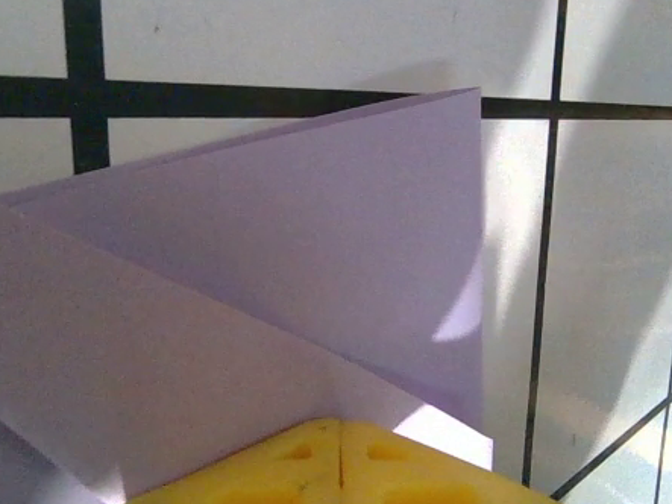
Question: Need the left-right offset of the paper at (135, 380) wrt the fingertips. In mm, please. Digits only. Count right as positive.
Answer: -23

